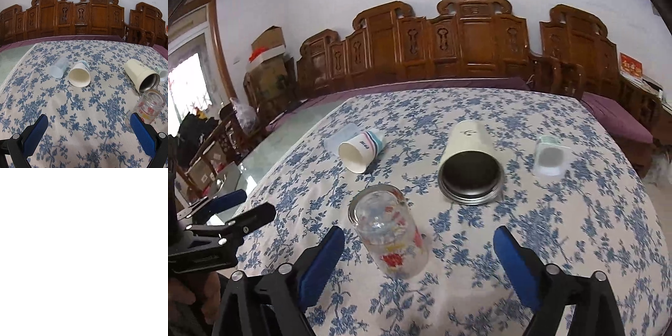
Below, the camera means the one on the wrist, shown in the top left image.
How far is the frosted translucent plastic cup at <58, 69> from where the picture was taken? A rough figure will do. The range from the camera to the frosted translucent plastic cup at <58, 69> is 13 inches.
Let me know the depth of point <89, 48>. A rough figure will do. Seen from the camera, point <89, 48> lies at a depth of 23 inches.
Is point <143, 19> less than 30 inches from the camera? (yes/no) No.
Relative to the camera, is point <93, 156> farther off than point <163, 32>? (yes/no) No.
What's the range from the camera to point <106, 152>? A rough figure will do. The camera sees point <106, 152> at a depth of 7 inches.
Estimate the camera's range to point <68, 136>. A rough figure will do. The image puts point <68, 136> at a depth of 8 inches.
Give the 3D distance separating the frosted translucent plastic cup at <58, 69> and point <89, 48>. A rough figure will do. As the crow flies, the frosted translucent plastic cup at <58, 69> to point <89, 48> is 13 inches.
